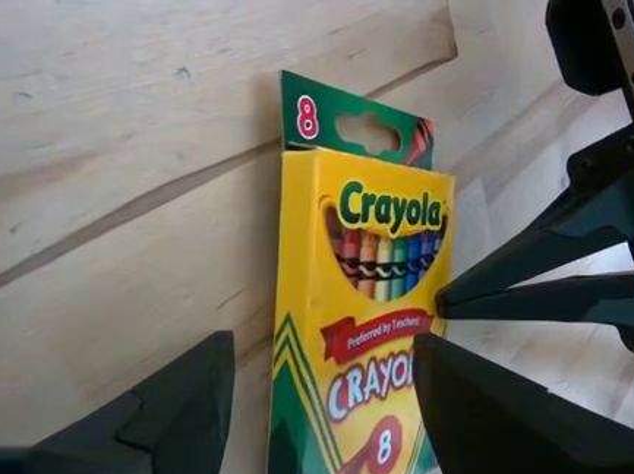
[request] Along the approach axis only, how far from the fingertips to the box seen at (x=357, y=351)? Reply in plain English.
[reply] For the fingertips to be even with the box seen at (x=357, y=351), the arm must advance 14 millimeters.
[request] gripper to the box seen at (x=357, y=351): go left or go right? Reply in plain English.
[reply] The box seen at (x=357, y=351) lies to the gripper's right.
